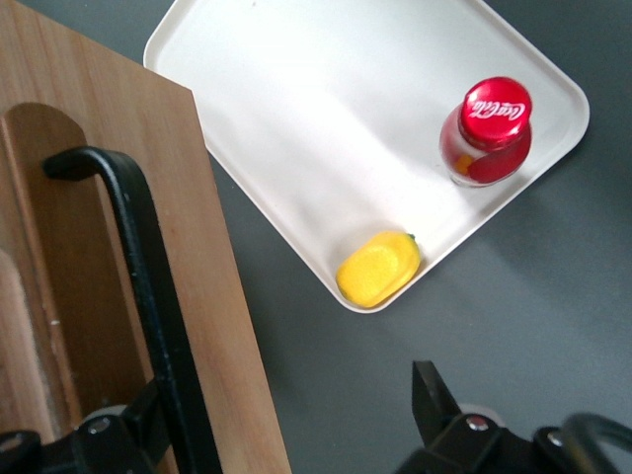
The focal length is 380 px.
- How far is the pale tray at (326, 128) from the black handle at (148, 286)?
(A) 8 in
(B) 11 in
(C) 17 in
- (B) 11 in
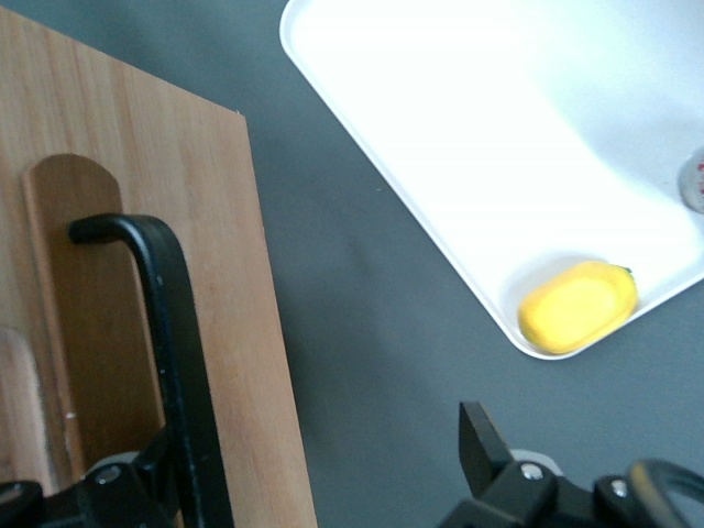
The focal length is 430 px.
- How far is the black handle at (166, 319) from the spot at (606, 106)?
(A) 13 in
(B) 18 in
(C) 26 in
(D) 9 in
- (A) 13 in
